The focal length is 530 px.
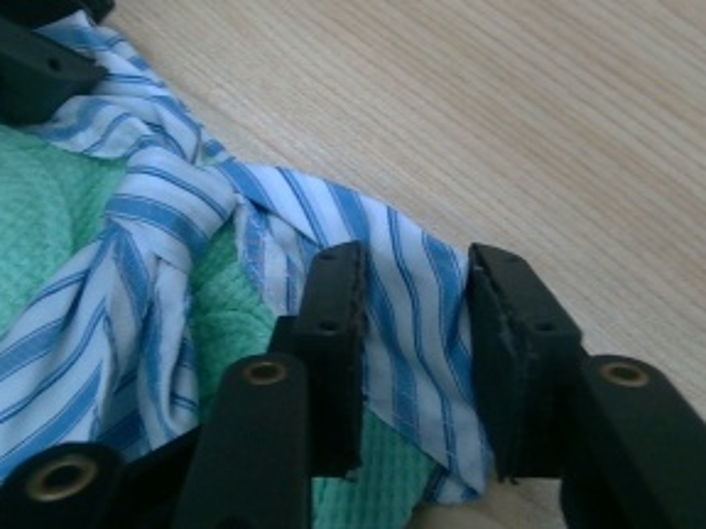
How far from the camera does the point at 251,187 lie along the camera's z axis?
99 millimetres

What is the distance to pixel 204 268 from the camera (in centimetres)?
9.7

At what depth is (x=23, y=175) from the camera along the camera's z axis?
12.2 centimetres

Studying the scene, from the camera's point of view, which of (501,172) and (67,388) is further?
(501,172)

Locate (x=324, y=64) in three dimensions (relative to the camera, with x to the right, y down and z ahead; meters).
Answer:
(-0.007, -0.049, 0.130)

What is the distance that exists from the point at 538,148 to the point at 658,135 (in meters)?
0.027

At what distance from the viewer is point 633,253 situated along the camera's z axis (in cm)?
11.1

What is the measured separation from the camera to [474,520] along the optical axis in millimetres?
102

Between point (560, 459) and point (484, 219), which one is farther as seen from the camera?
point (484, 219)

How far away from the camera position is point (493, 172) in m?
0.119

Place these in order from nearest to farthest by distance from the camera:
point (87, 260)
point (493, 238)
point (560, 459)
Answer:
1. point (560, 459)
2. point (87, 260)
3. point (493, 238)

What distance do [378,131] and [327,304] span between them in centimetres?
6.2

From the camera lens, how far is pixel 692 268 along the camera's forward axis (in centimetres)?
10.9

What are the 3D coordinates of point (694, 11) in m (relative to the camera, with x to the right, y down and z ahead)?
(0.083, -0.062, 0.125)

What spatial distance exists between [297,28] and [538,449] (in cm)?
11.2

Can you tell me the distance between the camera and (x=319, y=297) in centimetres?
7.7

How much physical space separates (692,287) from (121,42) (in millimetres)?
142

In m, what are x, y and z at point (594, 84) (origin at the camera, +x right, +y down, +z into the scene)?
(0.057, -0.042, 0.122)

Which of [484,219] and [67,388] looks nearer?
[67,388]

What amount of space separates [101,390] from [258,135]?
0.068 meters

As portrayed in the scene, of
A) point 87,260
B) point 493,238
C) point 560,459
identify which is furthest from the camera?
point 493,238

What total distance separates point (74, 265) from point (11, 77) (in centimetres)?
5.2

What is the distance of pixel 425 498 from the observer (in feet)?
0.290
